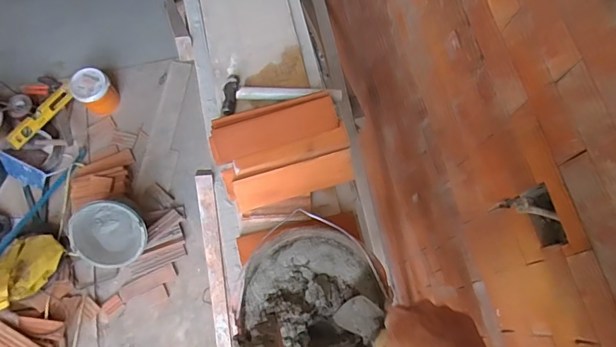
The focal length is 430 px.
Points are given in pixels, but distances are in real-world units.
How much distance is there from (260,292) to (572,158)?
48.8cm

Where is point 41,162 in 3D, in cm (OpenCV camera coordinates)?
(-112.2, -4.6, 181.9)

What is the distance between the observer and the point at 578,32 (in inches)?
21.03

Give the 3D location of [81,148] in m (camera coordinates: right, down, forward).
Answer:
(-0.998, -0.111, 1.900)

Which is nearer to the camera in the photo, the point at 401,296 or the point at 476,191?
the point at 476,191

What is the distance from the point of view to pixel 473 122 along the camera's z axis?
33.43 inches

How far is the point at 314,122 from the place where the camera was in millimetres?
808

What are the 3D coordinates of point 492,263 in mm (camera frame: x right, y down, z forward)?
(378, 184, 885)

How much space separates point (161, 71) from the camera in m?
2.04

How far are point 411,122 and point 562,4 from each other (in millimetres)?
634

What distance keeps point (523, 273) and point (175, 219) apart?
139.0 cm

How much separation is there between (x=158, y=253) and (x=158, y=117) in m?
0.62

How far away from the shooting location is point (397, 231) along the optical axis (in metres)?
1.56

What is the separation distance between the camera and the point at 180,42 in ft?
3.27

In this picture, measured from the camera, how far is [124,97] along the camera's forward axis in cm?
201.2

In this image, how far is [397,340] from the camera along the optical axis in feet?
1.30

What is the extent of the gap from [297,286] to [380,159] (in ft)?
3.15

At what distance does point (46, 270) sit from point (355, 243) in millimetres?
1438

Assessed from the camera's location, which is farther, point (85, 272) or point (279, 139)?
point (85, 272)

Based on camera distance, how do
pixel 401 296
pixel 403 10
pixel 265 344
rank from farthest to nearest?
pixel 401 296
pixel 403 10
pixel 265 344

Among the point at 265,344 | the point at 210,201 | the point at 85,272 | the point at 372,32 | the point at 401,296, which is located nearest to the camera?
the point at 265,344

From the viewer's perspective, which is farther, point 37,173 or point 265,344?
point 37,173

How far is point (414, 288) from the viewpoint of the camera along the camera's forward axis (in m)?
1.48
